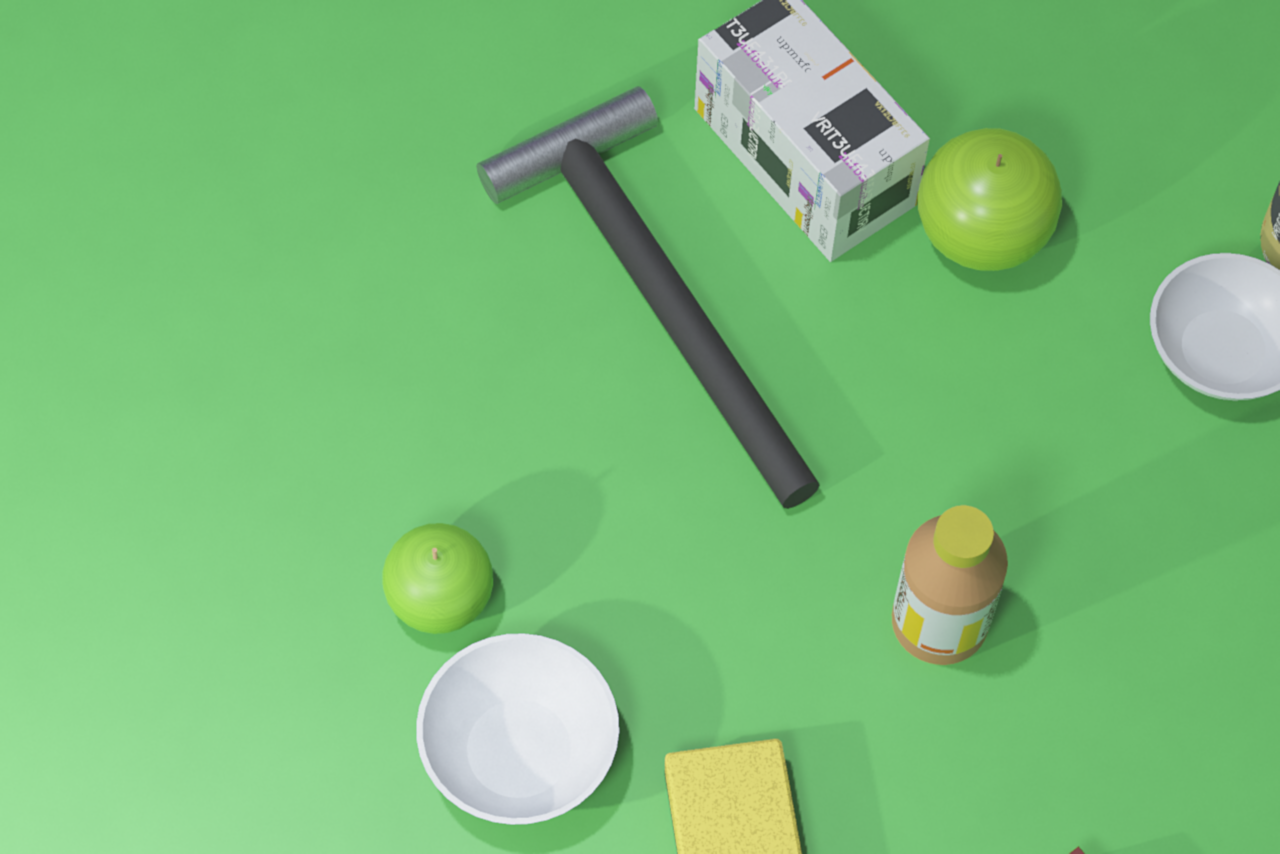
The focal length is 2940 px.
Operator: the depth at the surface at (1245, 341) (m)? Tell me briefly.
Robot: 1.72 meters or so.
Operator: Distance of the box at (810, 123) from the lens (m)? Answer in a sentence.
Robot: It's about 1.69 meters away.
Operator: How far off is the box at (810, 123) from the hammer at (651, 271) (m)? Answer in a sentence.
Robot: I'd say 0.13 meters.
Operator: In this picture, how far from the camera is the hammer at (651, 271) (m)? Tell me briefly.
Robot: 1.71 meters from the camera.
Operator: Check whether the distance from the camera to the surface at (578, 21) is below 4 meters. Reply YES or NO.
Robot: YES
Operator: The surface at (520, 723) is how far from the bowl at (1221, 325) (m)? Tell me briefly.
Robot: About 0.48 meters.
